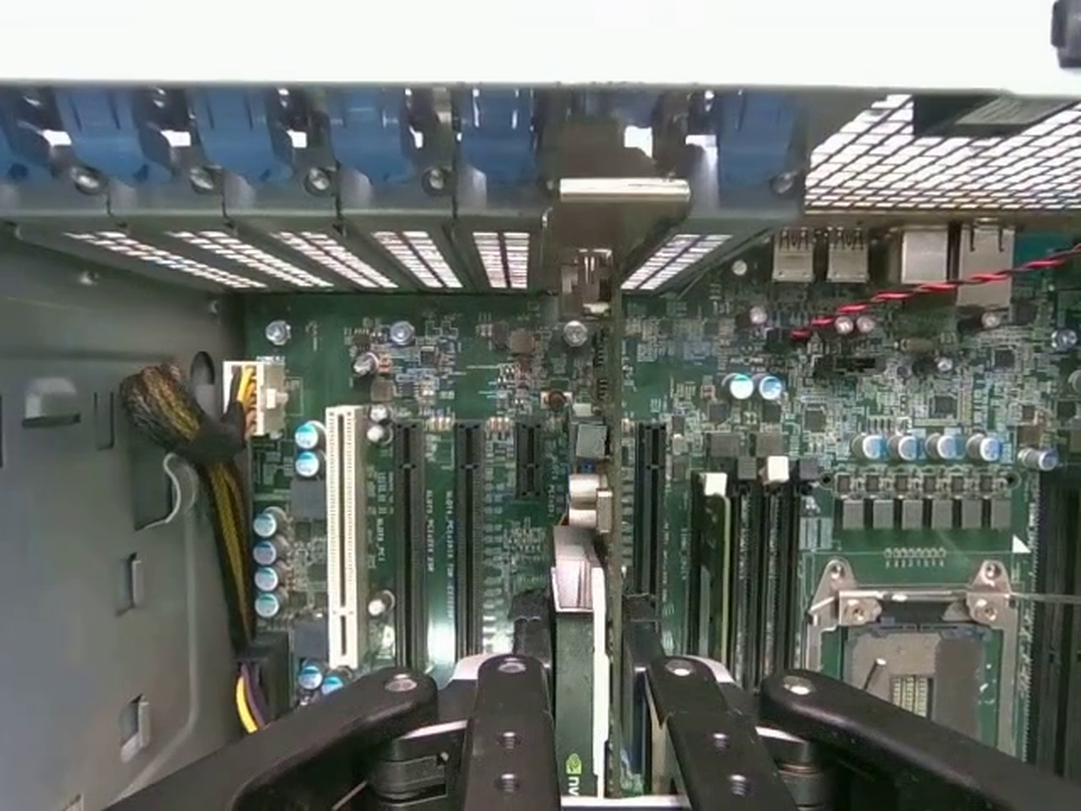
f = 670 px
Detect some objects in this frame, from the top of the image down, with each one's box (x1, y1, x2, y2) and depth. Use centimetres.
1. blue plastic clip: [189, 88, 294, 182], 10.2 cm
2. blue plastic clip: [54, 88, 172, 184], 10.1 cm
3. blue plastic clip: [326, 88, 416, 184], 10.1 cm
4. blue plastic clip: [458, 90, 535, 184], 10.1 cm
5. blue plastic clip: [713, 91, 799, 189], 10.2 cm
6. silver cylindrical capacitor: [721, 373, 755, 400], 21.9 cm
7. white PCI slot: [326, 406, 368, 669], 21.3 cm
8. black PCIe slot: [515, 419, 546, 498], 21.8 cm
9. black PCIe slot: [454, 421, 485, 659], 22.2 cm
10. black PCIe slot: [394, 421, 427, 669], 22.4 cm
11. silver cylindrical capacitor: [294, 421, 326, 451], 21.7 cm
12. black PCIe slot: [633, 424, 667, 600], 22.2 cm
13. silver cylindrical capacitor: [966, 433, 1003, 463], 22.1 cm
14. silver cylindrical capacitor: [926, 433, 964, 461], 22.1 cm
15. silver cylindrical capacitor: [851, 433, 887, 461], 22.1 cm
16. silver cylindrical capacitor: [887, 434, 919, 463], 22.0 cm
17. silver cylindrical capacitor: [1017, 448, 1059, 471], 22.5 cm
18. silver cylindrical capacitor: [252, 507, 287, 537], 21.8 cm
19. silver cylindrical capacitor: [252, 536, 289, 566], 21.8 cm

